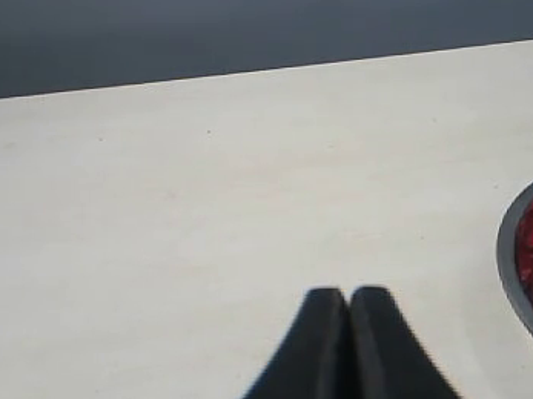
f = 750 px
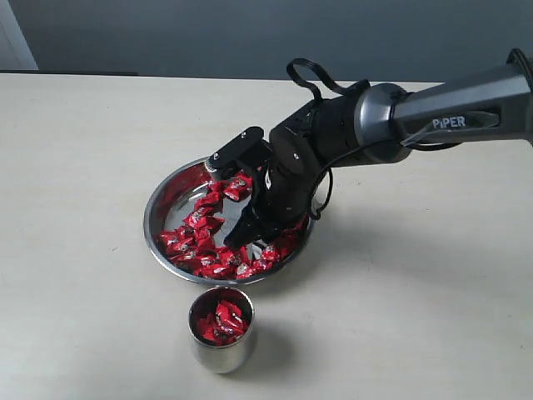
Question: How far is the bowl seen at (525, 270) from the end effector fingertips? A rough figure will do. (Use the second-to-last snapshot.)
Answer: around 32 centimetres

